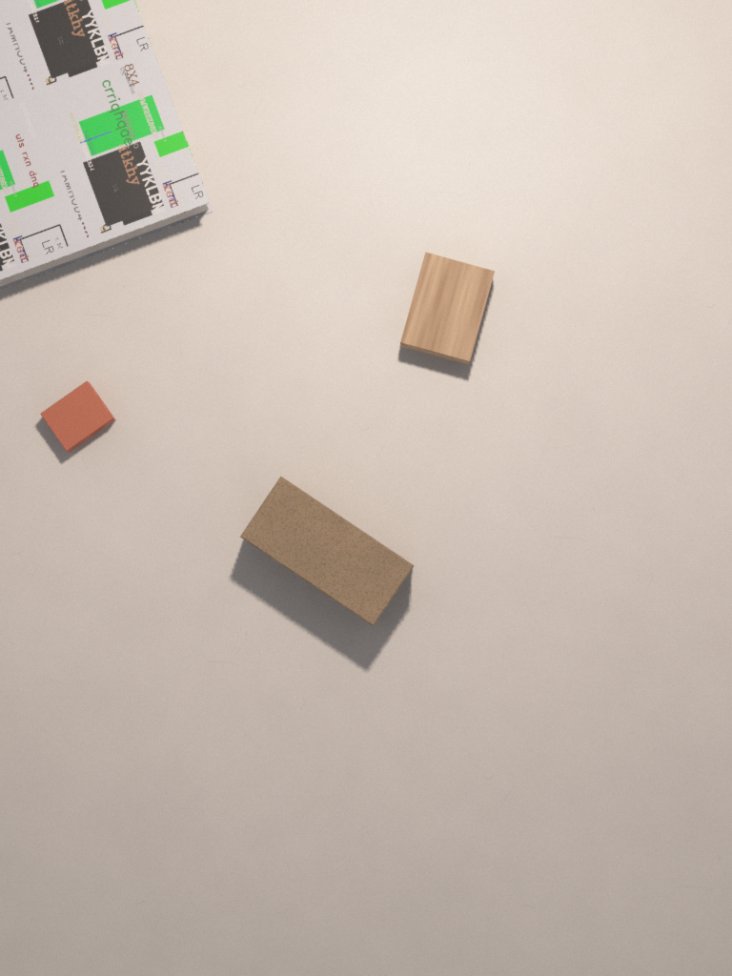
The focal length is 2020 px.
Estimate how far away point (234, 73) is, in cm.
108.2
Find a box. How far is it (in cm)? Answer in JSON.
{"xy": [327, 551], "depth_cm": 103.6}
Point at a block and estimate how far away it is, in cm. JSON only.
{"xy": [447, 308], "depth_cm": 105.8}
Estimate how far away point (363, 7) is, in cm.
108.3
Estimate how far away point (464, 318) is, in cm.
105.8
